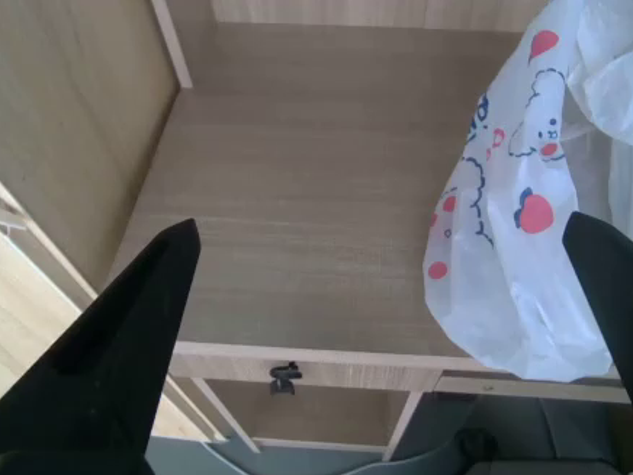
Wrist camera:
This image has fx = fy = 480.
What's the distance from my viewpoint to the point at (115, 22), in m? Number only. 0.475
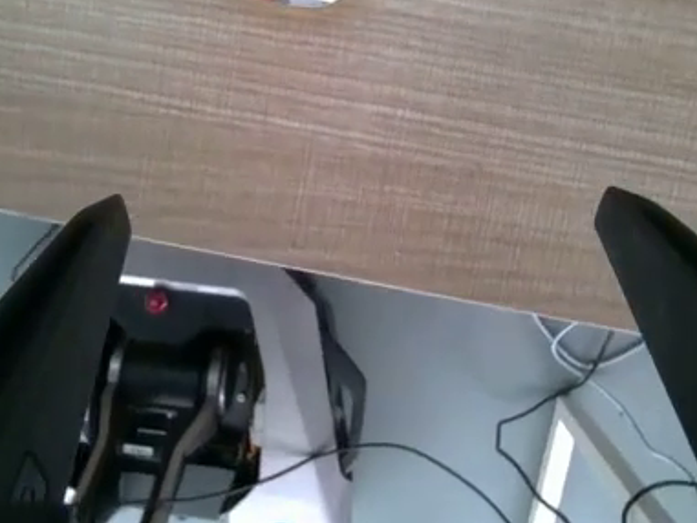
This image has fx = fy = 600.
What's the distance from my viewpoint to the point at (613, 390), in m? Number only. 1.066
